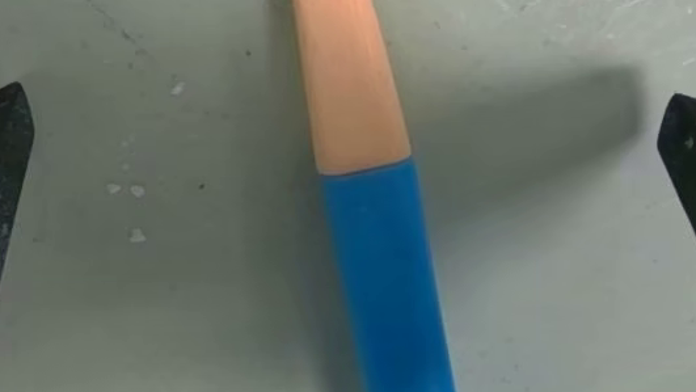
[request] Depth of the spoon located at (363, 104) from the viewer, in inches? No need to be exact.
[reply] I'd estimate 5 in.
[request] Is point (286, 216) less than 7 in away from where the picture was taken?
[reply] yes
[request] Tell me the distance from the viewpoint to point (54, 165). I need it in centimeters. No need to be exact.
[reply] 13 cm.
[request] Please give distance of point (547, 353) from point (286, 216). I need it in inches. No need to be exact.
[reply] Roughly 2 in in a straight line.
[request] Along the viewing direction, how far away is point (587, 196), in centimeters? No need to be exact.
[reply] Estimated at 14 cm.
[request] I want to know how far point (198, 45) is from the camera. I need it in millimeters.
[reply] It's 126 mm away.
